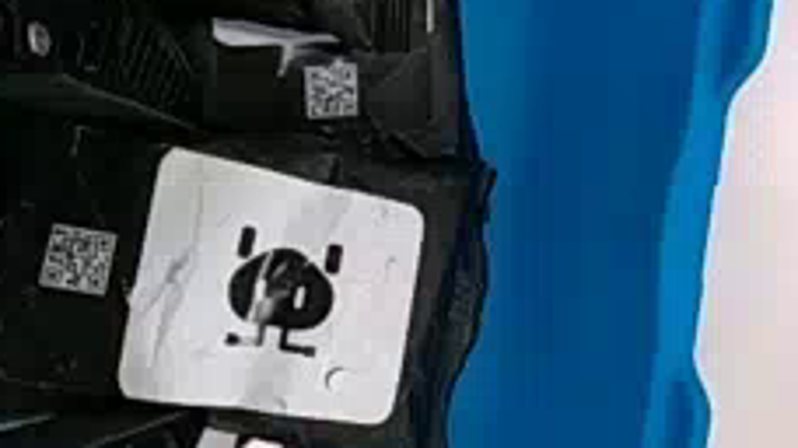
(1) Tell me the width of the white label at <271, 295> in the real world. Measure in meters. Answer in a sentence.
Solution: The white label at <271, 295> has a width of 0.059m.
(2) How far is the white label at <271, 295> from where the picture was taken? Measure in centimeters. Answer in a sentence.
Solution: The white label at <271, 295> sits 16.9cm from the camera.
